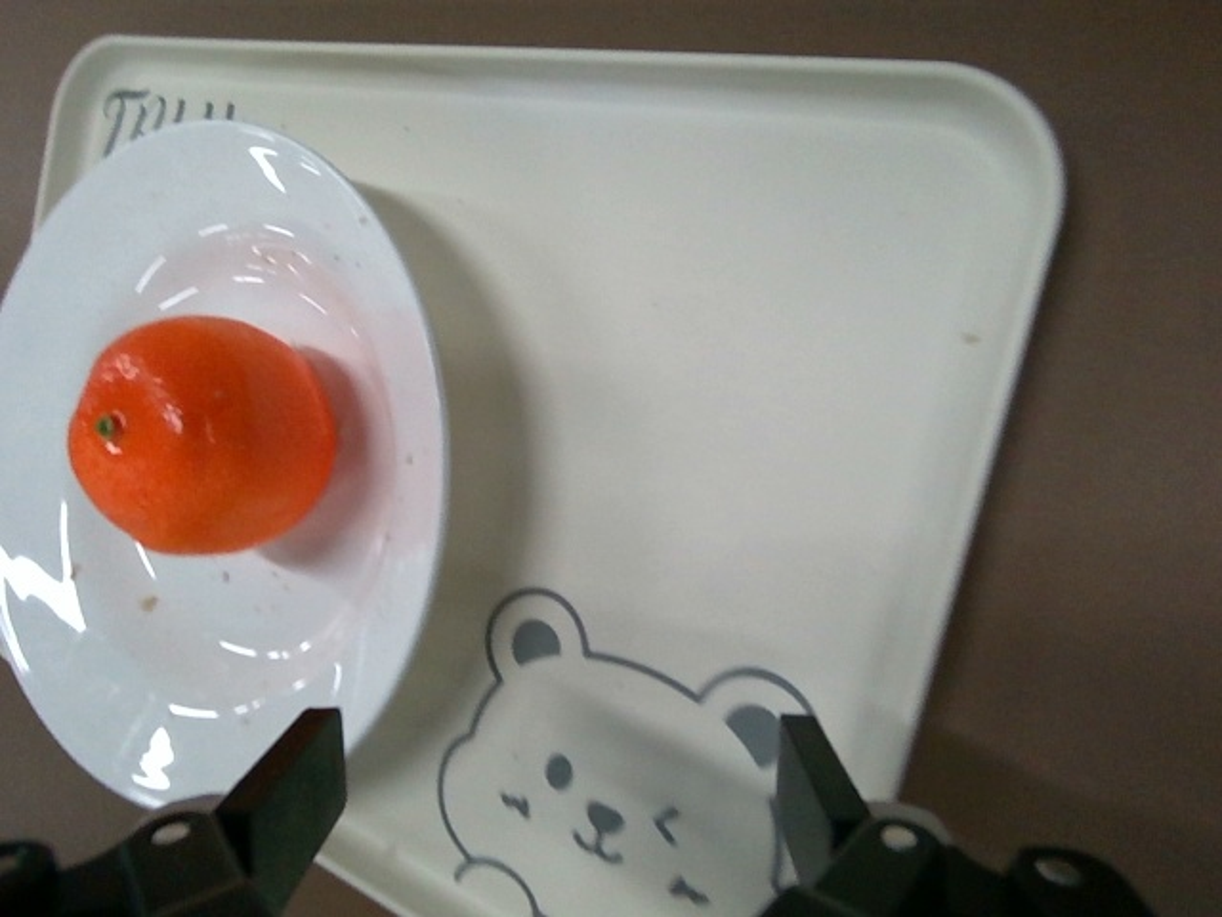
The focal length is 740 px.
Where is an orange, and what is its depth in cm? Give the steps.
Pixel: (201, 428)
Edge pixels: (202, 316), (202, 553)
Apparent size = 553 - 316 = 237 px
Physical size ≈ 7.1 cm
Distance = focal length * physical size / apparent size = 740 * 7.1 / 237 = 22.2 cm
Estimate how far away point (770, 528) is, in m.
0.20
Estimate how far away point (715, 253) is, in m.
0.20
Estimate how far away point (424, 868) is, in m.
0.24
